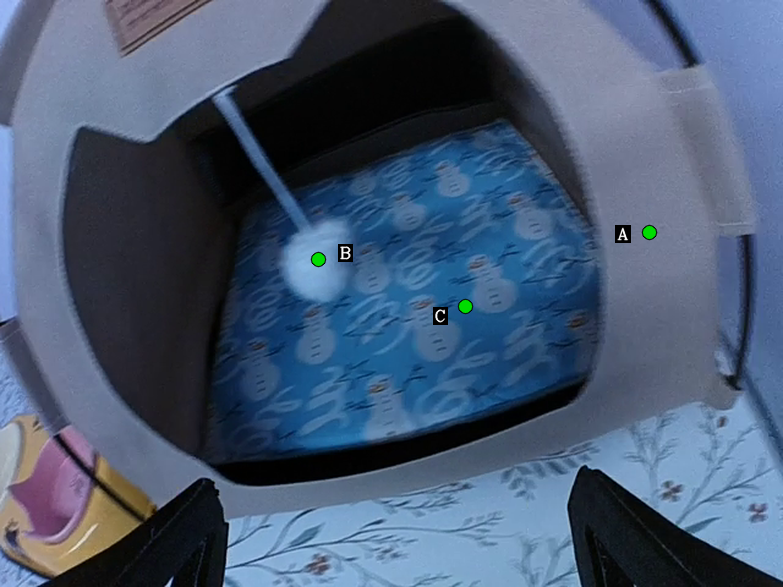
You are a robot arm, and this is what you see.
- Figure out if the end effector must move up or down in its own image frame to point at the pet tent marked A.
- up
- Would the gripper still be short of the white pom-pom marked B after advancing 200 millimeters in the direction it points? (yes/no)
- no
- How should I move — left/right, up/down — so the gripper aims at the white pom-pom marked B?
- left 36 millimeters and up 19 millimeters
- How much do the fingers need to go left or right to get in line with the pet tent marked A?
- right 96 millimeters
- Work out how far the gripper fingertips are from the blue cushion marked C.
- 221 millimeters
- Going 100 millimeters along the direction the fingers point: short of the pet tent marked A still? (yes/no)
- no
